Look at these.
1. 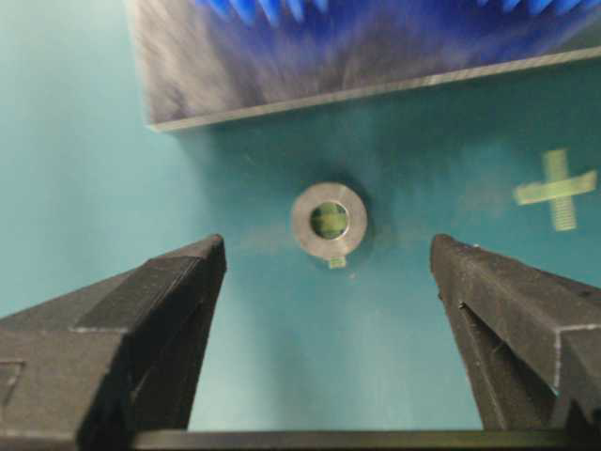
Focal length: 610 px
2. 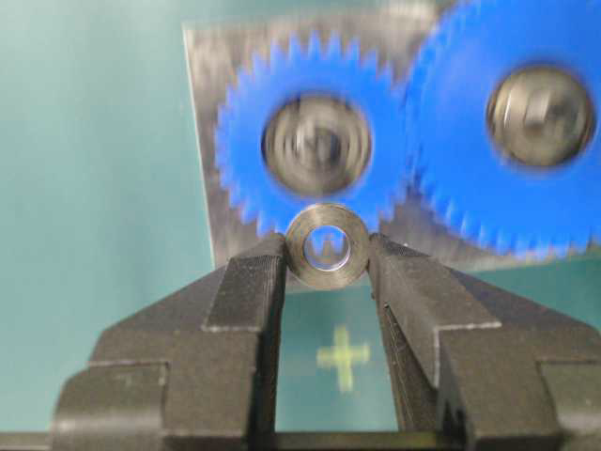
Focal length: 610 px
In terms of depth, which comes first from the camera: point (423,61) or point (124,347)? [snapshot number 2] point (124,347)
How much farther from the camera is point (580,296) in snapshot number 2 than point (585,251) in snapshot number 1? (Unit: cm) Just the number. 6.9
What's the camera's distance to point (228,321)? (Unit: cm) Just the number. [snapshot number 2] 9.2
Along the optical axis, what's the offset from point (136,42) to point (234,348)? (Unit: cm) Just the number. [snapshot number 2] -16.4
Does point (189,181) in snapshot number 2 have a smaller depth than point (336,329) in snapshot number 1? no
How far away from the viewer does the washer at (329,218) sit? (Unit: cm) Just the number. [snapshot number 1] 19.0
